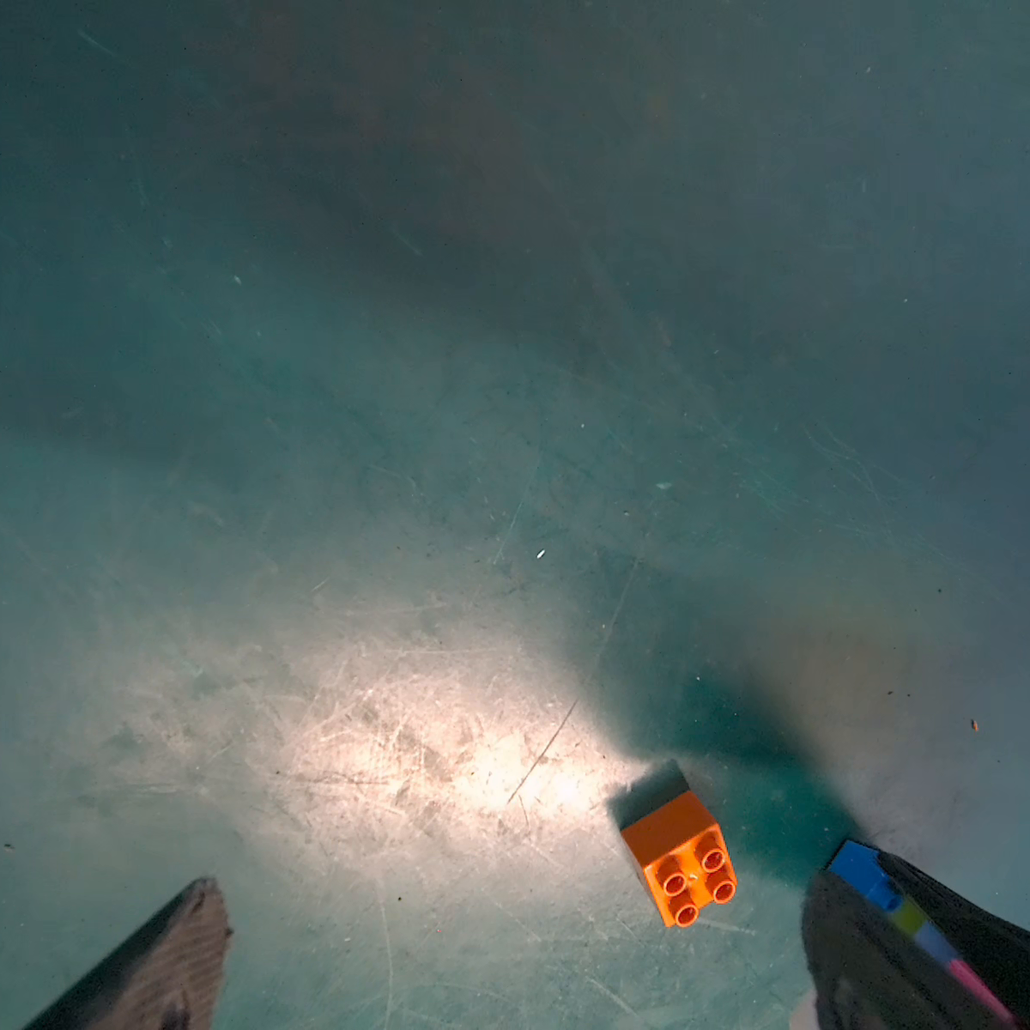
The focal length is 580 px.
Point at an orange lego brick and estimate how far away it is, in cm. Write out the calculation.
Pixel: (675, 842)
Edge pixels: (659, 808), (707, 905)
Size in the image = sqrt((707 - 659)^2 + (905 - 808)^2) = 108 px
Real size: about 3.9 cm
Distance from the camera = focal length * real size / size in the image = 580 * 3.9 / 108 = 20.9 cm
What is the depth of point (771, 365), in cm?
18.4
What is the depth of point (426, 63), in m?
0.139
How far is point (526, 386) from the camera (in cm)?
16.6
